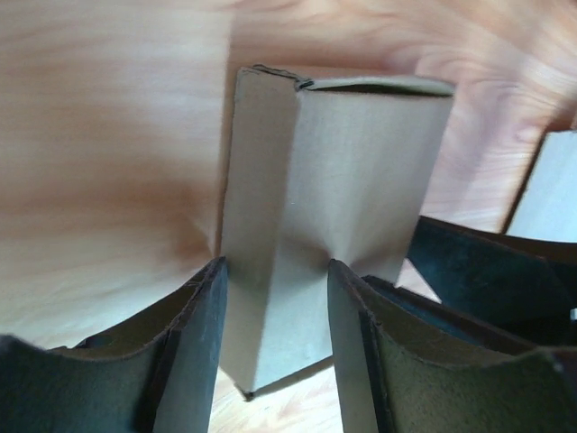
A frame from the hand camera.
How far left/right must the TCP travel to sit in line with the cardboard at (338, 134) in cm? Use a full sentence.
The left/right gap between the gripper fingers and the cardboard at (338, 134) measures 2.0 cm to the right.

What forward advance puts the fingertips level with the cardboard at (338, 134) in cm? Use a full sentence.
Counting only the direction the gripper points, the cardboard at (338, 134) is ahead of the jaw tips by 2.0 cm.

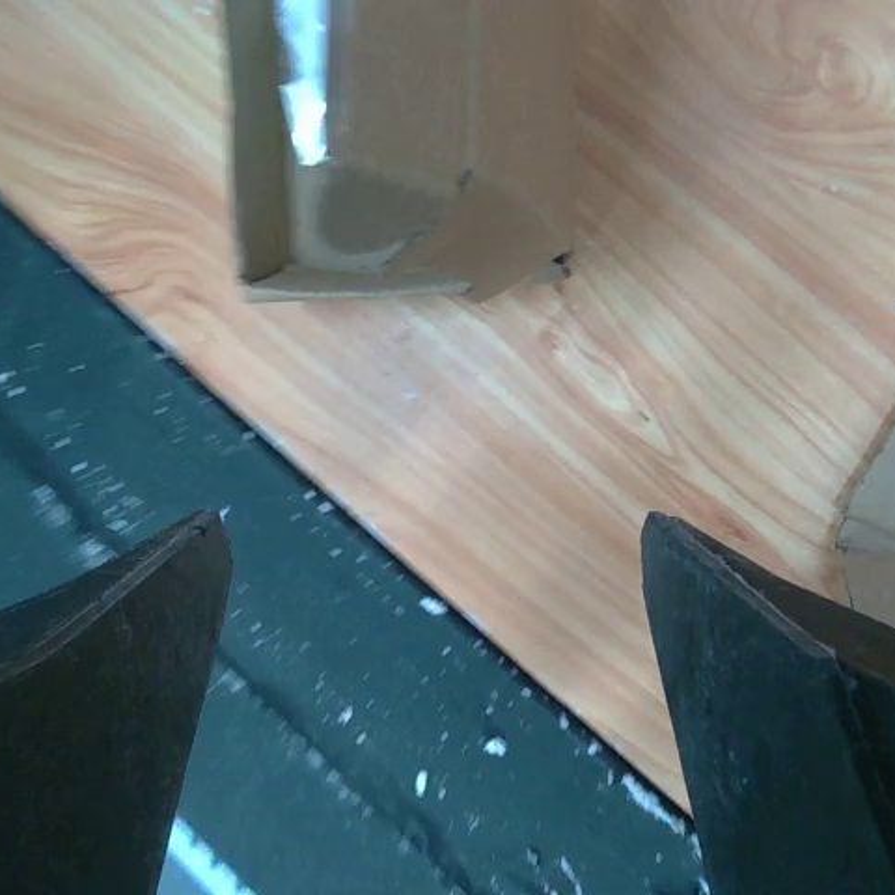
What forward advance puts the fingertips level with the box at (403, 140) in cm? Use a full sentence.
Counting only the direction the gripper points, the box at (403, 140) is ahead of the jaw tips by 0.8 cm.

